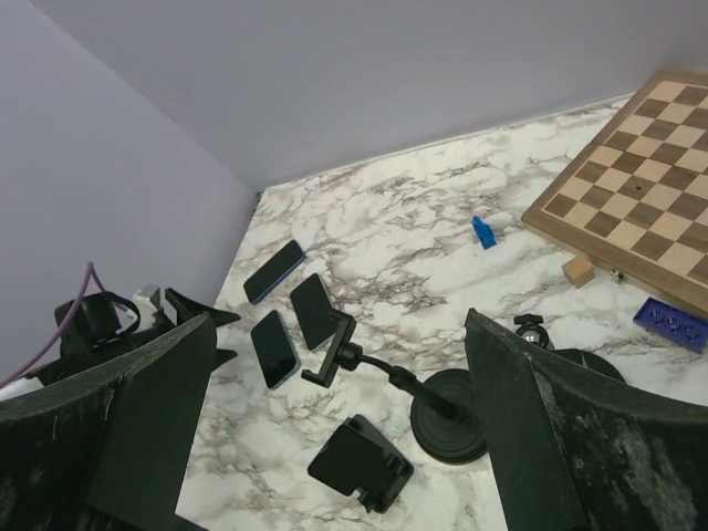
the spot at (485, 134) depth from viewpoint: 0.751 m
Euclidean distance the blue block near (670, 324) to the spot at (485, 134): 0.435 m
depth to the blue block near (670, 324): 0.443 m
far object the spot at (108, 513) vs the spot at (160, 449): the spot at (160, 449)
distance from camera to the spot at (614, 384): 0.086 m
